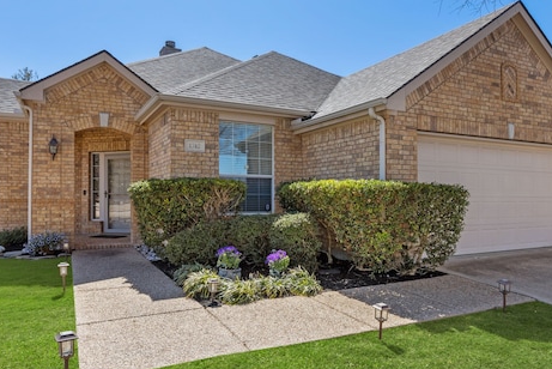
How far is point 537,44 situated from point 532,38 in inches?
8.2

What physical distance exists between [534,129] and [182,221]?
8555 millimetres

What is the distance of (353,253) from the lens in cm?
712

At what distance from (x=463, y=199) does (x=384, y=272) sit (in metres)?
1.96

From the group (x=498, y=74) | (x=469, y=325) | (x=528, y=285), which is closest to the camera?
(x=469, y=325)

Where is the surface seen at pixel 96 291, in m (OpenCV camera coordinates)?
(-2.79, 1.67, 5.95)

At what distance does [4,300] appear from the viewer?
5532 mm

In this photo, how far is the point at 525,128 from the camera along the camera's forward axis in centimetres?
920

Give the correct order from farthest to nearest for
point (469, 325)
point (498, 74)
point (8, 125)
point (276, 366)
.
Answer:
point (8, 125) > point (498, 74) > point (469, 325) > point (276, 366)

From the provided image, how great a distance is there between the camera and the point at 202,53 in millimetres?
14411

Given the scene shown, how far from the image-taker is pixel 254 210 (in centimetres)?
948

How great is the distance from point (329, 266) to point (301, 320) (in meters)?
3.22

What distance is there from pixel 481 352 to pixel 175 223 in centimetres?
578

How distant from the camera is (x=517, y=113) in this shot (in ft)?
29.9

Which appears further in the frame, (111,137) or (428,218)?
(111,137)

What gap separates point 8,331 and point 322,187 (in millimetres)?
5167

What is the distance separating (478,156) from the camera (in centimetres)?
886

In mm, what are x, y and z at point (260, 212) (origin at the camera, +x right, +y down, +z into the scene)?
(-386, 706, 9531)

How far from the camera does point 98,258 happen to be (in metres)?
8.82

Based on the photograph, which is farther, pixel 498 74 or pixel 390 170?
pixel 498 74

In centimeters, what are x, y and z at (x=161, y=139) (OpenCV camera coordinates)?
(-277, -107, 936)

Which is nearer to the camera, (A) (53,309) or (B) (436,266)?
(A) (53,309)

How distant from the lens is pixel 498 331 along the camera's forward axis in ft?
14.3
